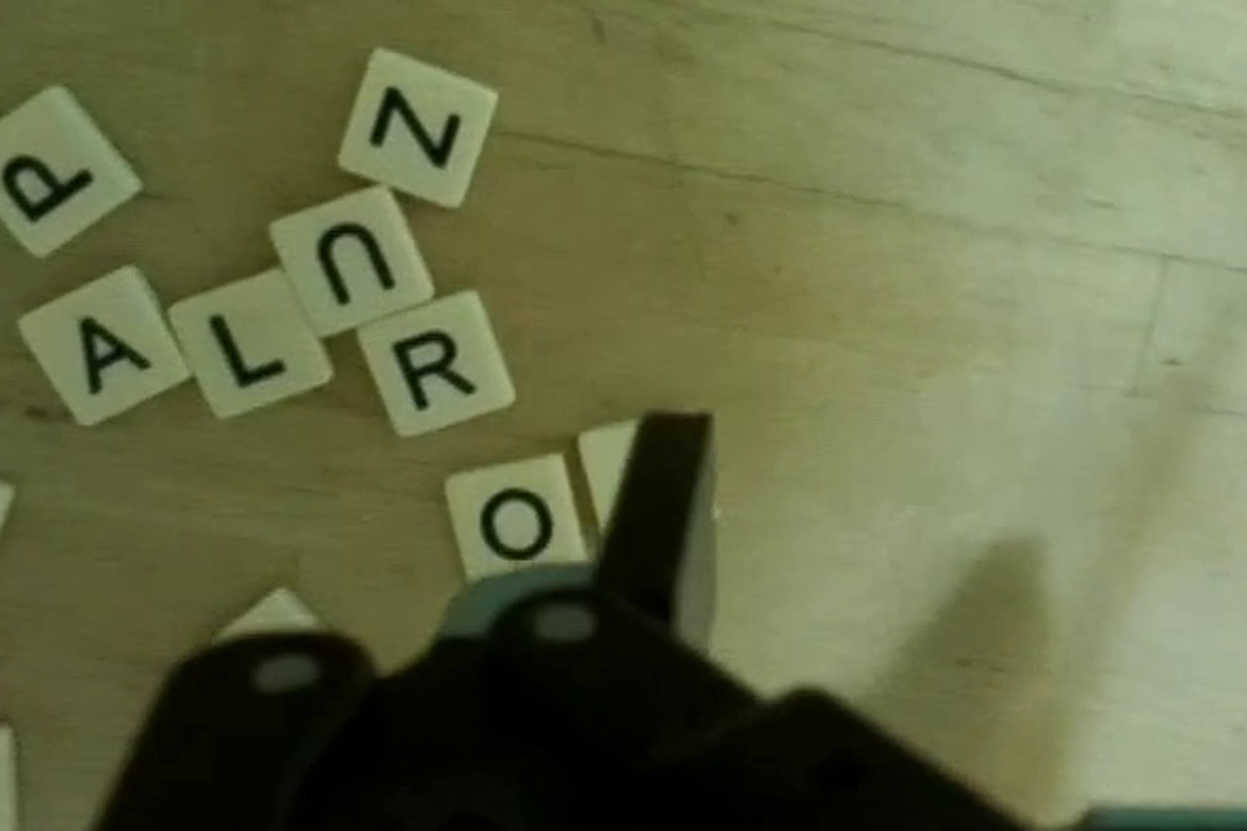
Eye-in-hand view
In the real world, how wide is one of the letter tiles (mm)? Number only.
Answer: 18
